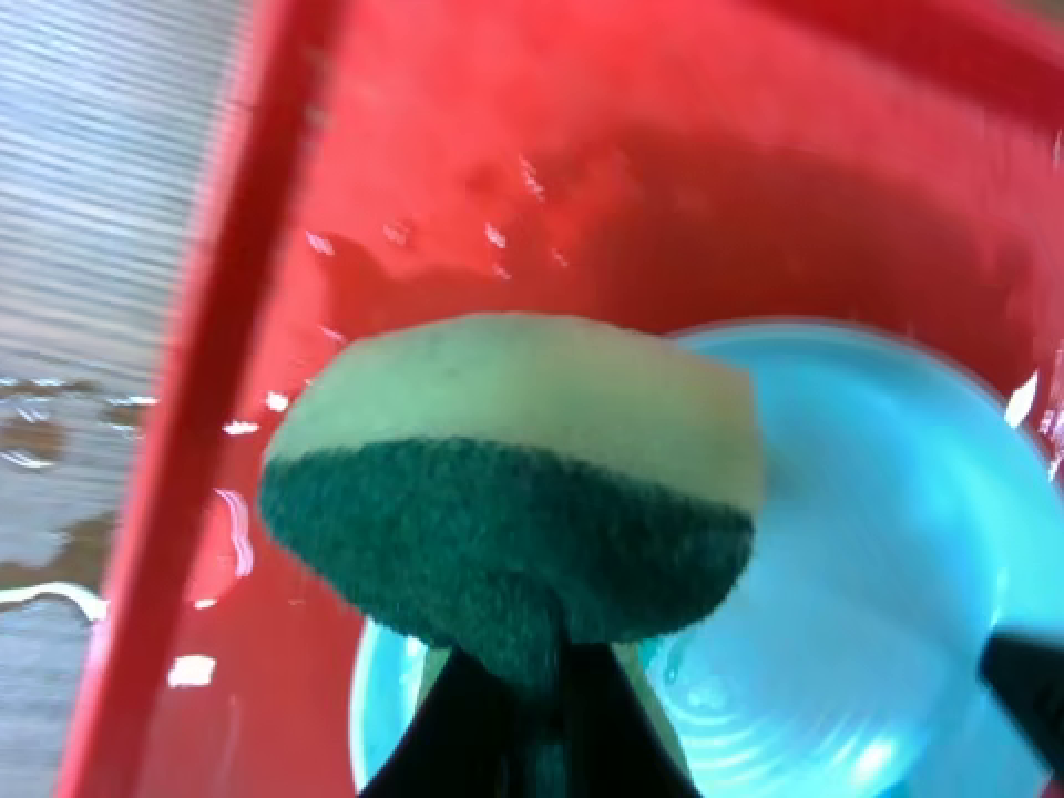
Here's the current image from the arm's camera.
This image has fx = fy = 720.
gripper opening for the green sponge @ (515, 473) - 5 centimeters
